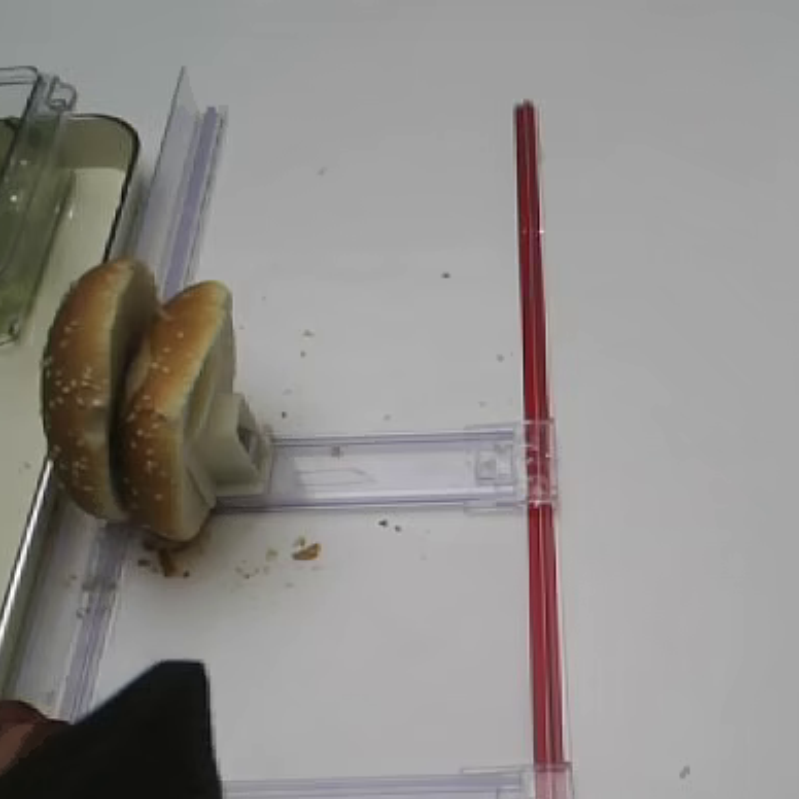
Relative to my fingers, the red strip is on my right.
In the pointing direction, the distance still to close between the jaws and the red strip is 8.1 inches.
